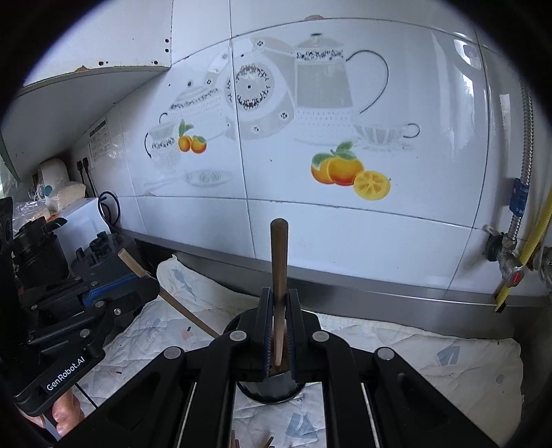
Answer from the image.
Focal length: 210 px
how far away is the white quilted cloth at pixel (431,358) from the camera in this shot
(in centimeters) Digits only. If something is missing from the image, reply "N/A".
23.1

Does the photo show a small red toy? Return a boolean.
false

I want the one farther from the camera, point (441,308) or point (197,314).
point (197,314)

